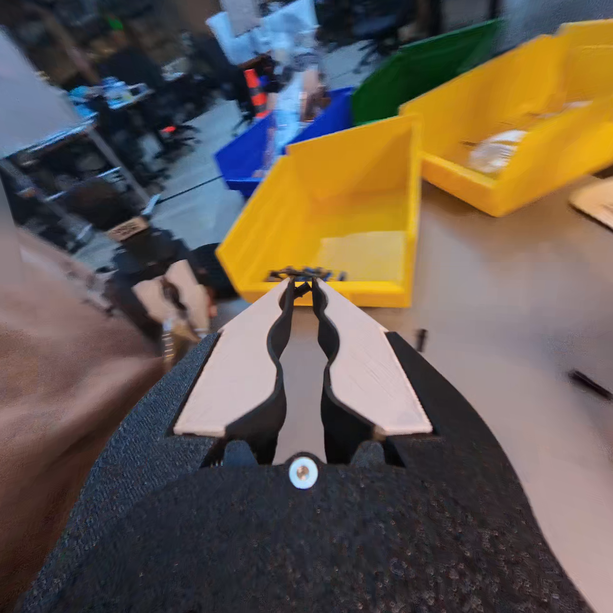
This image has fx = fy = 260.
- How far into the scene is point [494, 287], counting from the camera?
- Approximately 0.275 meters.
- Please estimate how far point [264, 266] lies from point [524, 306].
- Estimated: 0.303 meters.
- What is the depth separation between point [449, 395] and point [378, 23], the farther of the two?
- About 2.644 meters.
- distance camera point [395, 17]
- Its depth is about 2.572 meters.
